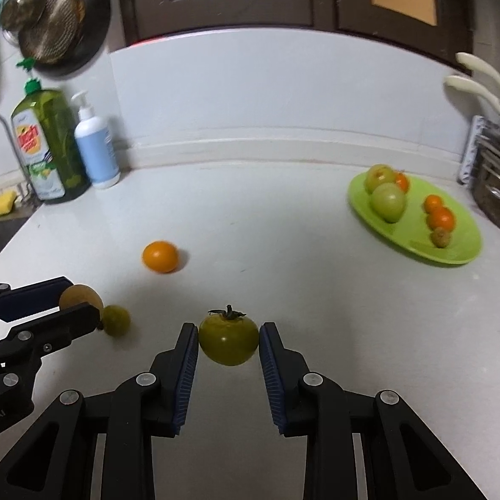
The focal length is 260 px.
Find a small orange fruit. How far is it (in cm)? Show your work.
Pixel: (159, 256)
Edges: (160, 241), (160, 272)
Size in the image = 272 − 241 = 31 px
Real size ≈ 3.1 cm
Distance from the camera = focal length × real size / size in the image = 260 × 3.1 / 31 = 26.0 cm
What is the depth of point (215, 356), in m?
0.12
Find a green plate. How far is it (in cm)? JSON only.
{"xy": [411, 233], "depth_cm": 27.8}
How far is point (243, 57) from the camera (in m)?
0.34
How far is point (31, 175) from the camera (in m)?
0.37
